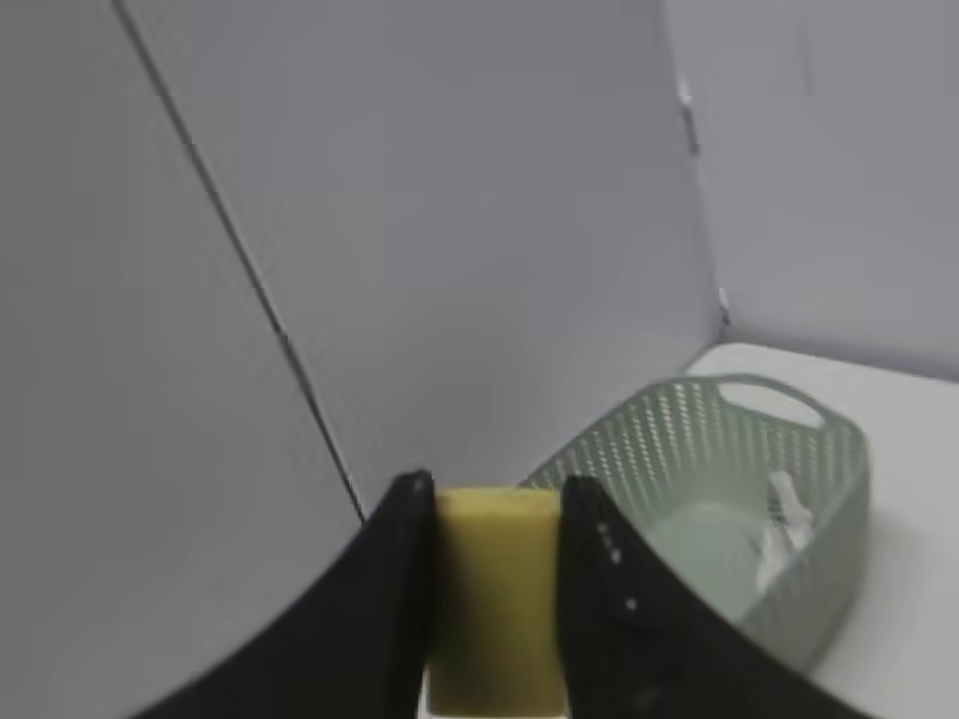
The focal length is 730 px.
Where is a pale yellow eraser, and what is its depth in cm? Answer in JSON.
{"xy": [495, 593], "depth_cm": 10.6}
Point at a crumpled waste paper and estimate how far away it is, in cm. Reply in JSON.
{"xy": [796, 520], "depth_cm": 44.7}
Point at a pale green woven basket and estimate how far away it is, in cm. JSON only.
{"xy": [718, 510], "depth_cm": 50.5}
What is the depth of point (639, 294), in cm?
62.6
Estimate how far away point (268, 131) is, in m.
0.397
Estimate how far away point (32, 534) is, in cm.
34.9
